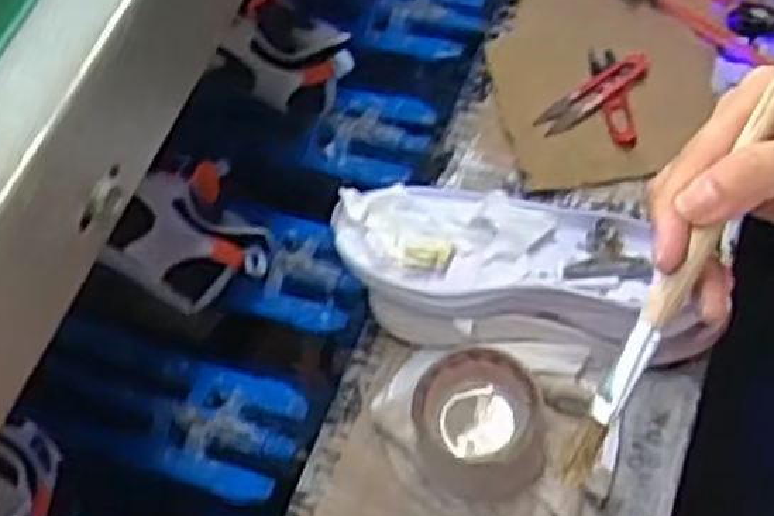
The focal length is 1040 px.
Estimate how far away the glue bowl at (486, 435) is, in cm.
67.4
